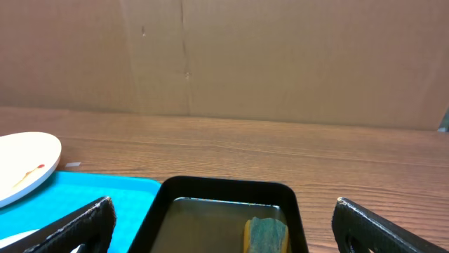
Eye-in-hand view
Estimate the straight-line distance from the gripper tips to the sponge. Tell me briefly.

Distance is 7.8 inches.

